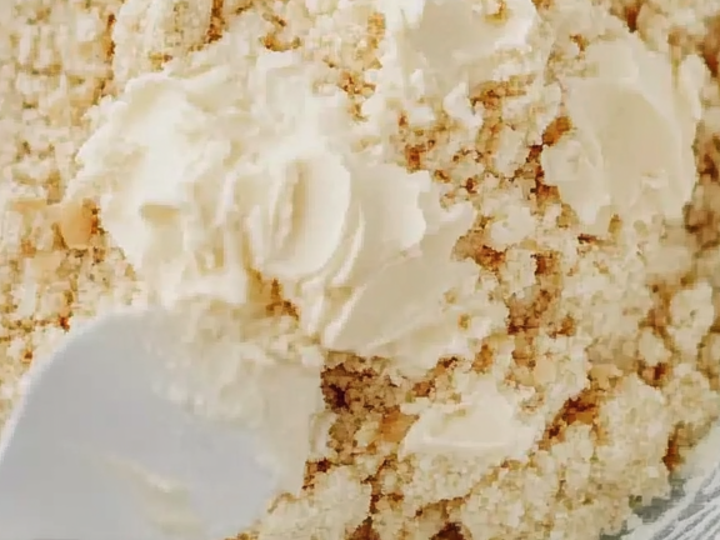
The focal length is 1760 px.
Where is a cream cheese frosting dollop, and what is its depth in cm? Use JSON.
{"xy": [280, 209], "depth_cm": 32.9}
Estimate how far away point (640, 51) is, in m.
0.360
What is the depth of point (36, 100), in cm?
35.9
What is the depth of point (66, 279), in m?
0.349
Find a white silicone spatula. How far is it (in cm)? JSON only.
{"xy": [113, 456], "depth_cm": 31.6}
